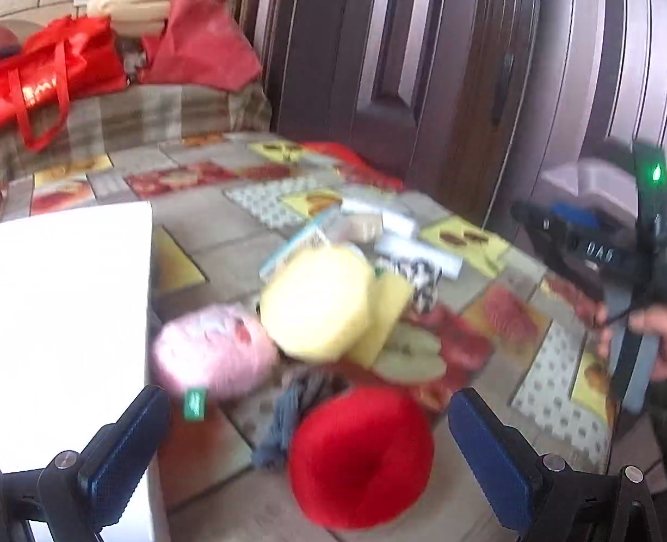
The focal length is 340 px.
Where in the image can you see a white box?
(20, 336)

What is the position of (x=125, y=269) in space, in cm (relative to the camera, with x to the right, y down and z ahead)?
(-18.6, -0.5, 26.0)

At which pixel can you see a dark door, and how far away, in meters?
(422, 53), 0.701 meters

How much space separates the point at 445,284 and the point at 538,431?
0.590ft

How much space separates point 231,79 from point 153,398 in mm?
814

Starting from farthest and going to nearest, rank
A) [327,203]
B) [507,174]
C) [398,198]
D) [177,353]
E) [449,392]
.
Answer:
[507,174]
[398,198]
[327,203]
[449,392]
[177,353]

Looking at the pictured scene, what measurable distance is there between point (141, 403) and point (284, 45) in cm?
97.3

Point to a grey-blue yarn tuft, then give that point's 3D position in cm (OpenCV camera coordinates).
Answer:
[297, 407], at (-1.7, 6.5, 15.1)

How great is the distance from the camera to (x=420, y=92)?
2.458 ft

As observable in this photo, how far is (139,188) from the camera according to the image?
419 mm

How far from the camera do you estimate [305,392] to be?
156mm

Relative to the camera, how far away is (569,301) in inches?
14.29

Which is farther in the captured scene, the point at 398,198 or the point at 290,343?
the point at 398,198

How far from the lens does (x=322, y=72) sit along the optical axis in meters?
0.883

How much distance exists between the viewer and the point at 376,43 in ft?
2.559

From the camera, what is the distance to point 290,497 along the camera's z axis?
14.1 centimetres

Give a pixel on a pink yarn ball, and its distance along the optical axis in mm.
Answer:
(213, 352), 161 mm

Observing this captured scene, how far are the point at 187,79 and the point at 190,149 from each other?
24.8 cm

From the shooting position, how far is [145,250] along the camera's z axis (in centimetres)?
22.6

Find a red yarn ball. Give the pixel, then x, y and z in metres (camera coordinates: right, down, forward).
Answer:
[360, 456], at (0.012, 0.074, 0.120)

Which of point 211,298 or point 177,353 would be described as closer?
point 177,353

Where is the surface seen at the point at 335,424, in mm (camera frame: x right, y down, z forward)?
(1, 61, 125)
